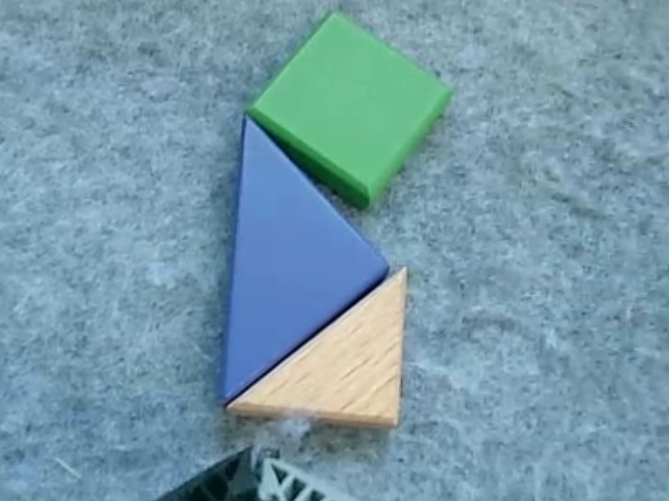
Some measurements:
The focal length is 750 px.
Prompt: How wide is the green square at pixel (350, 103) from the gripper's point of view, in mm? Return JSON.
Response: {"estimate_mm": 34}

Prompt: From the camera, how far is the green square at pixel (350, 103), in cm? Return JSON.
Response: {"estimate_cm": 16.9}

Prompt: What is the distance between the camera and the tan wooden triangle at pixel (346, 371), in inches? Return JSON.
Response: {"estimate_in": 6.1}

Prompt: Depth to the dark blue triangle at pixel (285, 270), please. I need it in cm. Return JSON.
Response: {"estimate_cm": 15.9}

